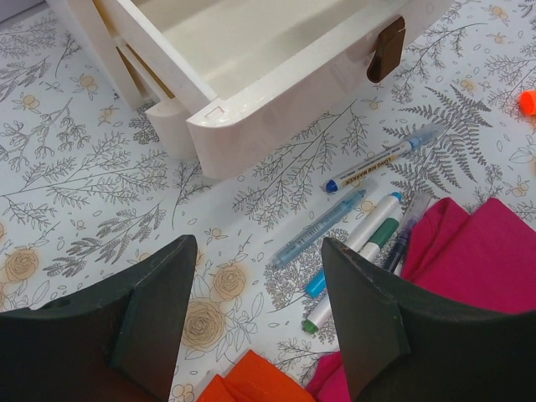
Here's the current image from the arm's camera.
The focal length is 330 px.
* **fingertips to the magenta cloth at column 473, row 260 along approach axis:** 5.9 centimetres.
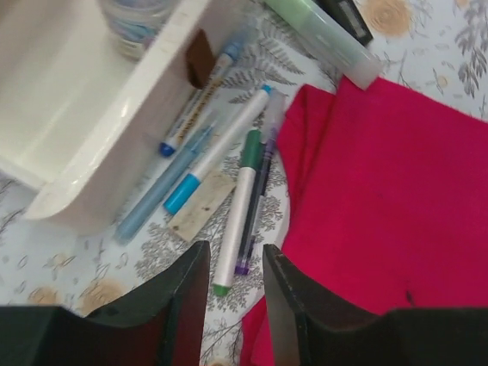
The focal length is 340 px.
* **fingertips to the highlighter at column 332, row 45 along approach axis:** 18.4 centimetres.
